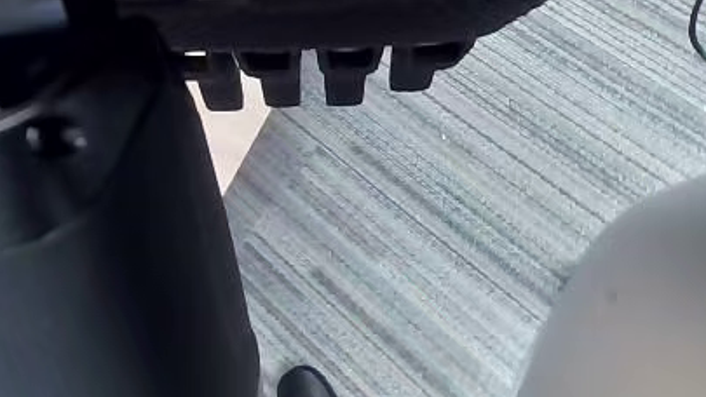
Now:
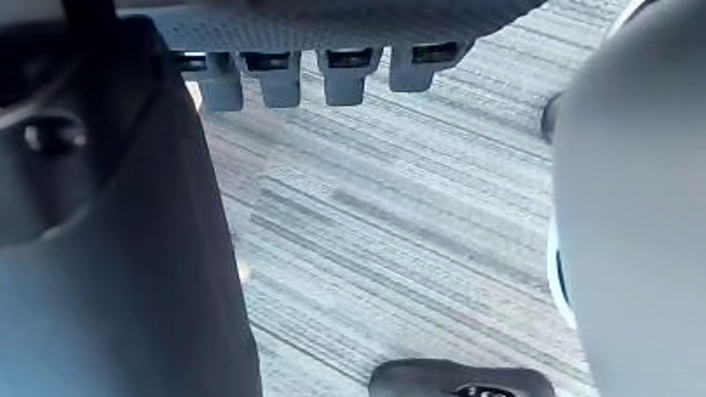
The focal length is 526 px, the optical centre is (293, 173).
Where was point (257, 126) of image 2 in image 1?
[259, 182]
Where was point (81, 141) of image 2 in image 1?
on the gripper
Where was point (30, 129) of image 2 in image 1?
on the gripper
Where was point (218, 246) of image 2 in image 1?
on the gripper
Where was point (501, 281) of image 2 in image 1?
out of view
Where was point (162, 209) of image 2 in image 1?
on the gripper
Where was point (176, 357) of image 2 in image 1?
on the gripper
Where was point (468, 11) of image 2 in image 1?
on the gripper
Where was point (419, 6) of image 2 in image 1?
on the gripper
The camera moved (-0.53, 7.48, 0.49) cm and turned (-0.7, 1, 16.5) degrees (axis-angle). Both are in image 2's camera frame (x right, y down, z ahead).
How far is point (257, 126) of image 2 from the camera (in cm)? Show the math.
Same point in image 1: (259, 182)
Lens distortion: small
Corrected for the turn = (259, 182) rotated by (0.7, -1, -16.5) degrees = (253, 186)
Parallax in y = 186 - 126 = 60 px
Pixels from centre = 186 - 173 = 13 px
Depth = (focal length * move down - pixels from centre * move ahead) / parallax = (526 * 7.48 - 13 * 0.49) / 60 = (3934.48 - 6.37) / 60 = 3928.11 / 60 = 65.5 cm
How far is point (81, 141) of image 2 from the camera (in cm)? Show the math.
Same point in image 1: it moves with the camera, so can't triangulate
Depth ≈ 5.1 cm
